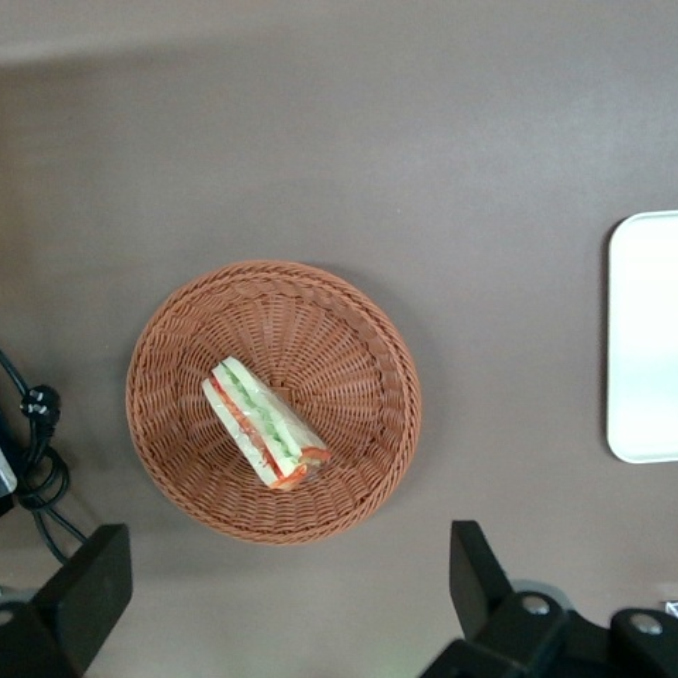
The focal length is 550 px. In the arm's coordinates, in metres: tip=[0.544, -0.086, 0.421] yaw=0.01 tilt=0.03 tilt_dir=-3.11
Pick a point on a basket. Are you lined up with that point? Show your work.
Basket: pixel (359, 339)
Where the gripper would land: (360, 332)
Offset right in the picture ≈ -0.001 m
Offset up in the picture ≈ -0.009 m
Picture right, in the arm's axes = (cos(yaw), sin(yaw)) = (cos(0.01), sin(0.01)) = (1.000, 0.010)
Picture up, in the arm's axes = (-sin(yaw), cos(yaw)) = (-0.010, 1.000)
Move = offset right * picture right + offset up * picture up = -0.001 * (1.000, 0.010) + (-0.009) * (-0.010, 1.000) = (-0.001, -0.009) m
New position = tip + move = (0.544, -0.086) + (-0.001, -0.009) = (0.543, -0.095) m
Length of the move = sqrt((-0.001)^2 + (-0.009)^2) = 0.009 m
Lined up (within 0.02 m)? 0.009 < 0.02, so yes
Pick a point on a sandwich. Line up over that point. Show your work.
Sandwich: pixel (262, 423)
Where the gripper would land: (360, 332)
Offset right in the picture ≈ -0.090 m
Offset up in the picture ≈ -0.074 m
Picture right, in the arm's axes = (cos(yaw), sin(yaw)) = (cos(0.01), sin(0.01)) = (1.000, 0.010)
Picture up, in the arm's axes = (-sin(yaw), cos(yaw)) = (-0.010, 1.000)
Move = offset right * picture right + offset up * picture up = -0.090 * (1.000, 0.010) + (-0.074) * (-0.010, 1.000) = (-0.089, -0.075) m
New position = tip + move = (0.544, -0.086) + (-0.089, -0.075) = (0.455, -0.161) m
Length of the move = sqrt((-0.089)^2 + (-0.075)^2) = 0.116 m
Lined up to begin with (within 0.02 m)? 0.116 >= 0.02, so no
